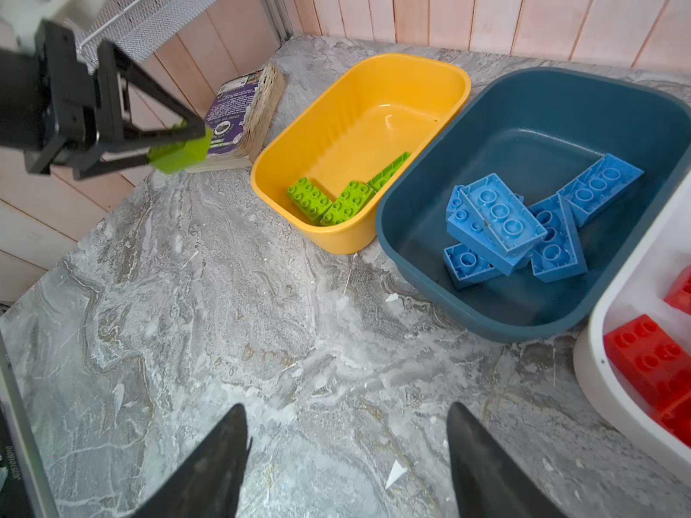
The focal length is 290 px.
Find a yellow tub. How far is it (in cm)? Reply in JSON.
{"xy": [393, 101], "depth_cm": 40.2}
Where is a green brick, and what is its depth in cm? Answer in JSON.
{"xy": [358, 193], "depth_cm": 32.6}
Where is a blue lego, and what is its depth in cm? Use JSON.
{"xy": [597, 186], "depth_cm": 26.1}
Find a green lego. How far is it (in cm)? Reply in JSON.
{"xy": [306, 197], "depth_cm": 34.6}
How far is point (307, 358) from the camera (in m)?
0.28
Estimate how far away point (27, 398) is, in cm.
34.4
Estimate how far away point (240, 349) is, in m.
0.30
